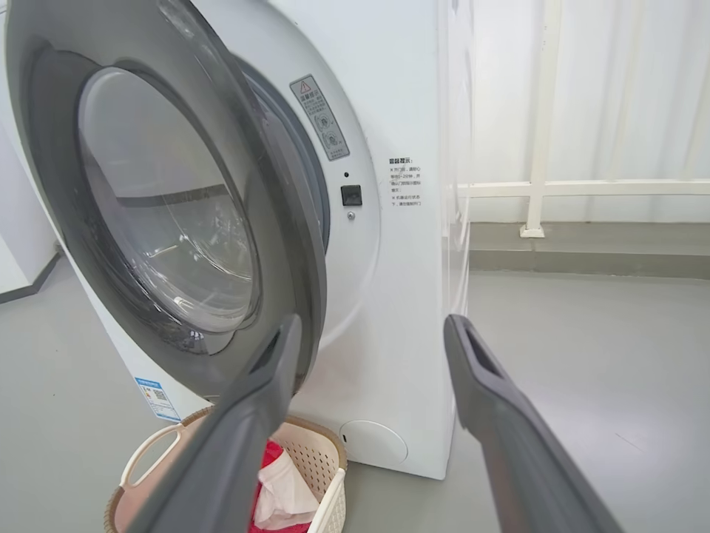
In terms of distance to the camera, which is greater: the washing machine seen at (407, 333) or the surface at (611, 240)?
The surface at (611, 240)
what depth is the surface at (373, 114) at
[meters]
Around 0.333 meters
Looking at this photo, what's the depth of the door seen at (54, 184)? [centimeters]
Around 47.5 centimeters
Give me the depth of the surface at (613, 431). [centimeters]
Around 61.5 centimeters
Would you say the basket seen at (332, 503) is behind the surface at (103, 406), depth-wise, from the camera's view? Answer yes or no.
No
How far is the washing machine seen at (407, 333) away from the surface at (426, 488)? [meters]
Around 0.293 meters
